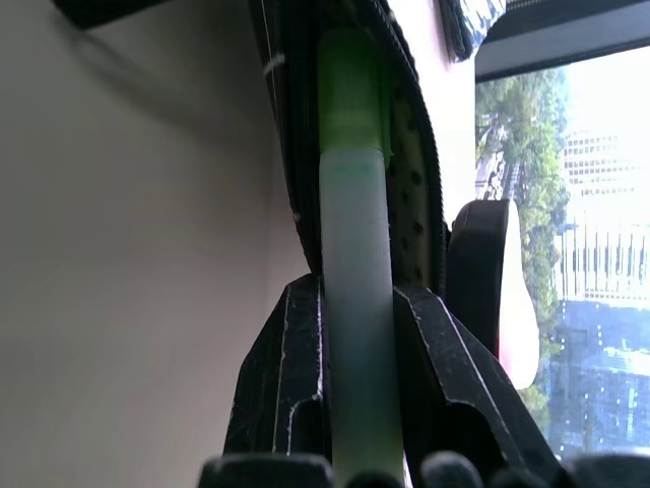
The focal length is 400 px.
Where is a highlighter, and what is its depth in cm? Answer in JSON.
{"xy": [355, 337], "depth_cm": 7.8}
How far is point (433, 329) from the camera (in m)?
0.068
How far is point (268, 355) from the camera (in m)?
0.064
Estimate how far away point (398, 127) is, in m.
0.095
